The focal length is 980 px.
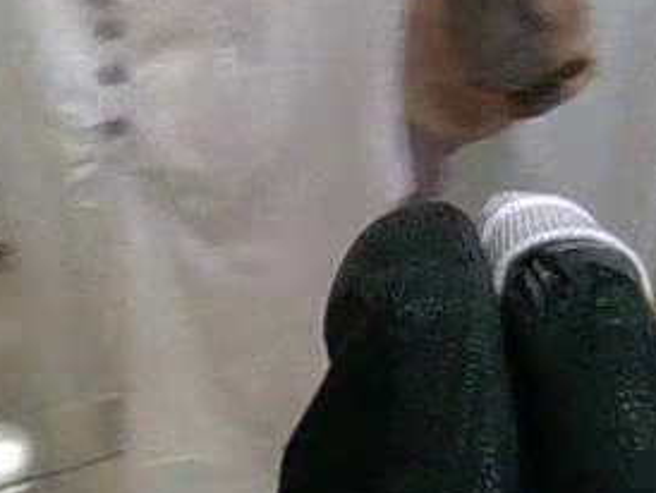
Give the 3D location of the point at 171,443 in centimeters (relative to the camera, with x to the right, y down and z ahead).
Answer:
(-9.9, 12.5, 64.2)

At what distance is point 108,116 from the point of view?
505mm

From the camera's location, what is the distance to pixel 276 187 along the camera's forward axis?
1.619ft

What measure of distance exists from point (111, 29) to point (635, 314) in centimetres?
44.1

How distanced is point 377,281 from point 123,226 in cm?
48.4

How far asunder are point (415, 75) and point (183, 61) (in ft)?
0.405

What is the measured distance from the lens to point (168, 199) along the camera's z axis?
0.529 m

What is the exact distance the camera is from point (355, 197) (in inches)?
18.32

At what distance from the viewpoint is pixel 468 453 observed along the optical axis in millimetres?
61

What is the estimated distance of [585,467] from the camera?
2.43 inches

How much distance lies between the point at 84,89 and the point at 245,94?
0.088 metres

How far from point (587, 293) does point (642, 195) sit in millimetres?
495

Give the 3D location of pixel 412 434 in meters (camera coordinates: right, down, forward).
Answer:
(0.005, 0.012, 0.063)

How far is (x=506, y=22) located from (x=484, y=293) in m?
0.328

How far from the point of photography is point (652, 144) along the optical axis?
1.707ft

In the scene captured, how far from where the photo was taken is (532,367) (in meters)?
0.071

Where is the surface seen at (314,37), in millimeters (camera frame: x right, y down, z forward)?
(-6, -93, 431)

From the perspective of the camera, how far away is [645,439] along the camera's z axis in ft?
0.202
